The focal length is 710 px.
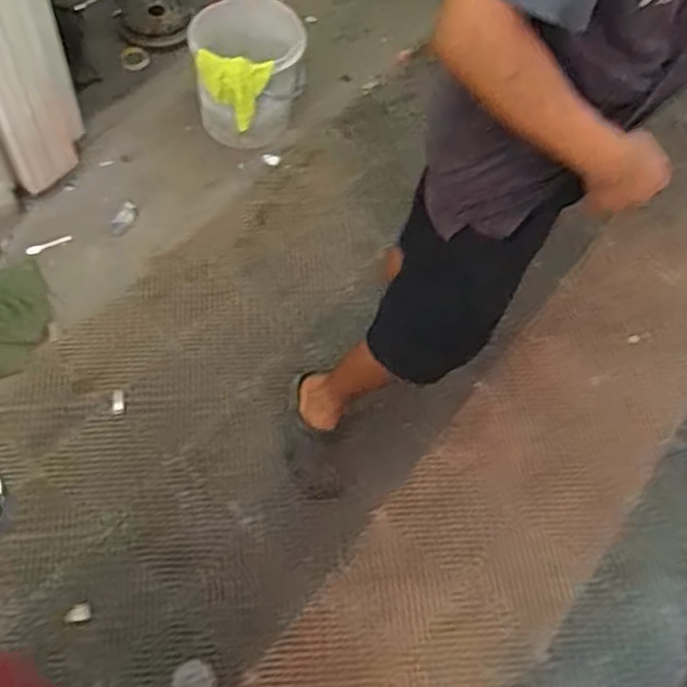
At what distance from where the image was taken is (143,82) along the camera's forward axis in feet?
6.604

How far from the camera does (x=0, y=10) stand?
1.386 metres

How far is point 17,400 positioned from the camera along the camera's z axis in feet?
5.053

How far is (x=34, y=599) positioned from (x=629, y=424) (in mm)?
1348

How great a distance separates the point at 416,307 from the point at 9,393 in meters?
0.930

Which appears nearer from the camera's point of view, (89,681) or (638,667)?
(89,681)

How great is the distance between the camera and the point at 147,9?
6.954 feet

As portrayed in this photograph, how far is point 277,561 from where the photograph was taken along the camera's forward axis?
4.847 feet

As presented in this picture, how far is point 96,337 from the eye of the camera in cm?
162.4

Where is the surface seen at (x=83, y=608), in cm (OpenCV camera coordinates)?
(-50.3, 50.7, 137.5)

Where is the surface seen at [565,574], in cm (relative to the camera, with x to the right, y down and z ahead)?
(45.3, 47.1, 154.2)

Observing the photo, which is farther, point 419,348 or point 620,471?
point 620,471

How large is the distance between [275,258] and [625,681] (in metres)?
1.160

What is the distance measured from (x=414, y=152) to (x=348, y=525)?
103.7 cm

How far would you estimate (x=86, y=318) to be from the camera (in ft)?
5.398

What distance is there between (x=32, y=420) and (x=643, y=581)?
1.332m

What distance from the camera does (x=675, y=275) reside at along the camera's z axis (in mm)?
1893

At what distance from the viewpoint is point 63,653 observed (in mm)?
1338

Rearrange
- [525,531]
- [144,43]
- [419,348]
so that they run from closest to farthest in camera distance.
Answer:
1. [419,348]
2. [525,531]
3. [144,43]

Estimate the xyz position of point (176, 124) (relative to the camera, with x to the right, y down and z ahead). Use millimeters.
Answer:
(-473, -621, 1927)

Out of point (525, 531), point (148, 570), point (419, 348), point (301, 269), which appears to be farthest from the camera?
point (301, 269)

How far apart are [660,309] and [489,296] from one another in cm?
86.6

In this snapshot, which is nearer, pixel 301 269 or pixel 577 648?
pixel 577 648
